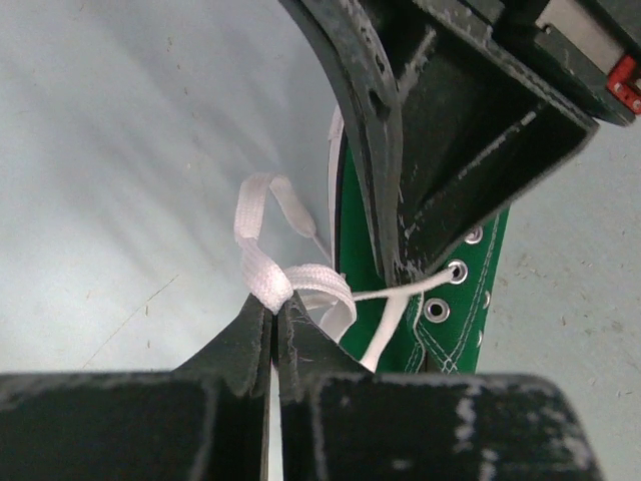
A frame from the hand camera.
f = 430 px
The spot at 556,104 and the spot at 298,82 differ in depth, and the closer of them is the spot at 556,104.
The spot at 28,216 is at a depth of 0.247 meters.
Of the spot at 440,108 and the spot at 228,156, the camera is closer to the spot at 440,108.
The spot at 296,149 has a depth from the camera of 0.241 meters.
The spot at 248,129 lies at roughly 0.243 meters from the camera.
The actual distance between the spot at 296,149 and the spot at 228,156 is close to 0.039 meters.
